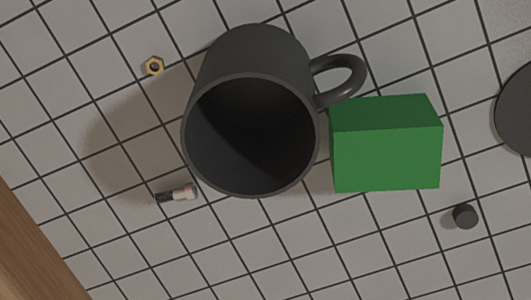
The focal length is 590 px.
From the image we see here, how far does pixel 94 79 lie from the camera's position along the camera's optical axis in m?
0.467

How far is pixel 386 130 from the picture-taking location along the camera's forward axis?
1.361 feet

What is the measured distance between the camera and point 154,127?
485 millimetres

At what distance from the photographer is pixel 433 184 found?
0.433 meters

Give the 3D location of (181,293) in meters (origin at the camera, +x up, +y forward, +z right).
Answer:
(-0.139, 0.565, -0.081)

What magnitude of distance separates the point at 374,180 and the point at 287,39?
0.119 metres

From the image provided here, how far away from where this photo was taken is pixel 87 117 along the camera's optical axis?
48.2cm

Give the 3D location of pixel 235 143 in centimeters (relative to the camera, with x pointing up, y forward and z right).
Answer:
(0.5, 44.8, -2.3)

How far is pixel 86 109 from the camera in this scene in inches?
18.84

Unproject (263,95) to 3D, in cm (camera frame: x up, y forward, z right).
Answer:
(4.3, 46.5, -0.2)

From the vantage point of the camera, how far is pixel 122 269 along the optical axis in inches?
21.81

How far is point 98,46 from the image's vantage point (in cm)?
45.4

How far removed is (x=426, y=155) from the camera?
423 mm
